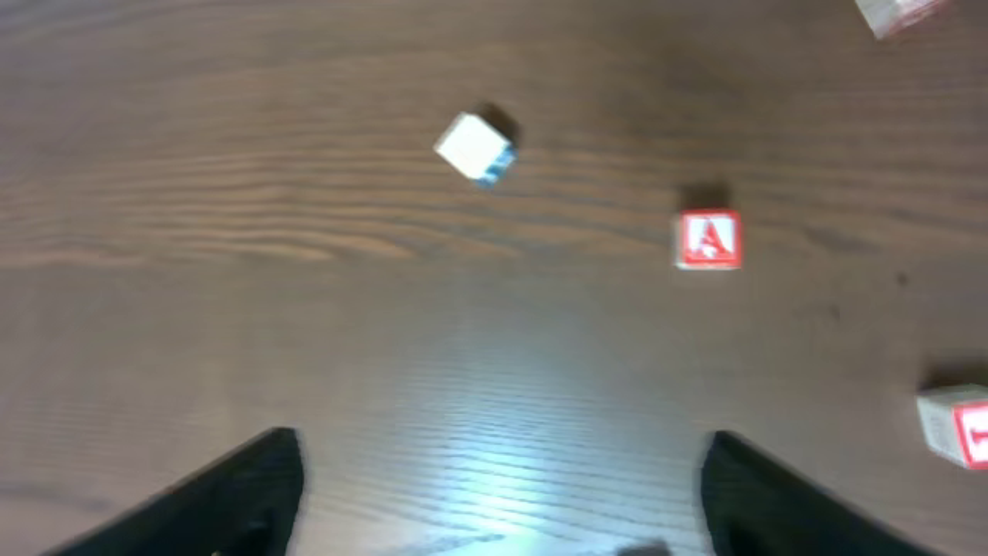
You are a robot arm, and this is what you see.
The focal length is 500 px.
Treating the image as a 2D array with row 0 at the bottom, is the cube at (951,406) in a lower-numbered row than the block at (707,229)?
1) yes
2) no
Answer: 1) yes
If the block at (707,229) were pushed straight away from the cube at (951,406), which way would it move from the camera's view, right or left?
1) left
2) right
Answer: 1) left
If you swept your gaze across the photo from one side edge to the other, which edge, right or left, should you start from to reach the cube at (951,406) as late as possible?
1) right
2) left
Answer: 2) left
